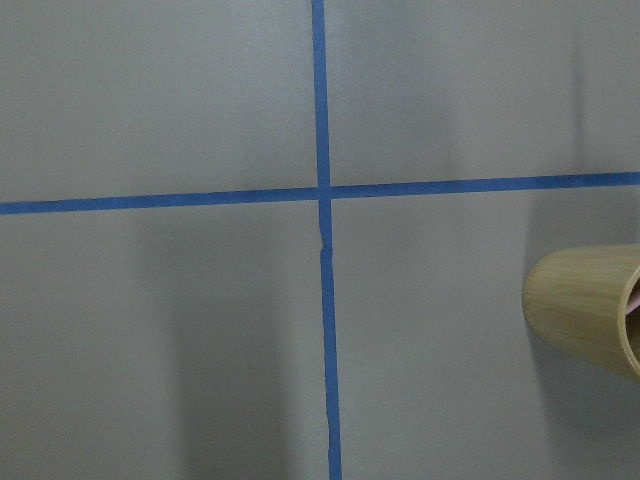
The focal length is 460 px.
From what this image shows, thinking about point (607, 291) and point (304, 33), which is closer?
point (607, 291)

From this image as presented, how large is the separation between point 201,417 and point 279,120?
25.0cm

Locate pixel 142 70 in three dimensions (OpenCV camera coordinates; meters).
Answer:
(-0.147, -0.138, 0.380)

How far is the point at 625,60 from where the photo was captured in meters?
0.36

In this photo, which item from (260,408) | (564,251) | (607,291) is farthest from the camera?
(260,408)

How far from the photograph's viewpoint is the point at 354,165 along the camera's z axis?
1.224 feet

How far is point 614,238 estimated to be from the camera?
1.196 ft

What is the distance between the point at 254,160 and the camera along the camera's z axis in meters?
0.38

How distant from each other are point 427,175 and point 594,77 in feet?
0.50

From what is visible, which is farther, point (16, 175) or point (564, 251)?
point (16, 175)

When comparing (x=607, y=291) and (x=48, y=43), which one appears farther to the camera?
(x=48, y=43)

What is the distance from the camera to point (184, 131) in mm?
379

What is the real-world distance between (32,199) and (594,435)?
49.3cm

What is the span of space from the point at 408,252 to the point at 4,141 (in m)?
0.35

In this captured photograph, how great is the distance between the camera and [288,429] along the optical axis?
37.3 cm

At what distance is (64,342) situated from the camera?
1.251 ft

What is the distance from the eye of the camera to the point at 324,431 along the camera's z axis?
37.2 centimetres

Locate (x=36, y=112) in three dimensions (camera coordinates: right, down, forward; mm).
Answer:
(-237, -105, 384)

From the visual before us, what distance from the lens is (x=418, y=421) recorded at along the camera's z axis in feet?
1.21

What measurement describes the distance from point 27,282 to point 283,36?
0.962 ft

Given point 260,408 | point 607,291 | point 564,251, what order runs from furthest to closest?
point 260,408
point 564,251
point 607,291

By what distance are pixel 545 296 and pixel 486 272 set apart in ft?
0.17

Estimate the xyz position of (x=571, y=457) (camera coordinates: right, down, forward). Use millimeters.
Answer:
(198, 173, 364)
